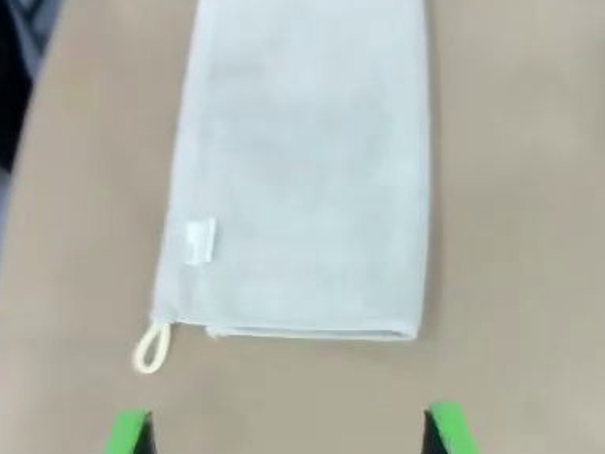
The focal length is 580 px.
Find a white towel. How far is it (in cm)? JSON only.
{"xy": [296, 234], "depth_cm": 39.8}
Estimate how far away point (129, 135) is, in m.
0.43
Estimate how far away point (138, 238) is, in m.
0.41
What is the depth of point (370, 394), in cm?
37.2
